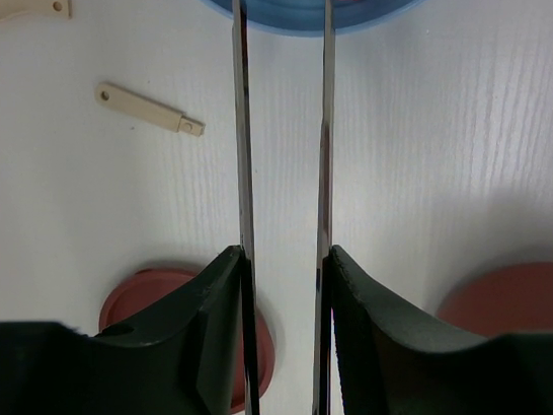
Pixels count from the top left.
Camera distance of pixel x=182, y=272?
A: 16 cm
B: 29 cm
Answer: B
Tell me which of pixel x=453, y=26 and pixel x=274, y=149 sits nearer to the lens.
A: pixel x=274, y=149
B: pixel x=453, y=26
Answer: B
What is the true 3D distance from pixel x=200, y=116 to pixel x=274, y=149?
A: 55 cm
B: 5 cm
C: 11 cm
D: 25 cm
Answer: B
In this image, is pixel x=498, y=133 over 10 cm away from the camera?
A: Yes
B: No
Answer: A
From the camera, how far is pixel x=336, y=189?
A: 122 cm
B: 73 cm
C: 43 cm
D: 26 cm
Answer: D
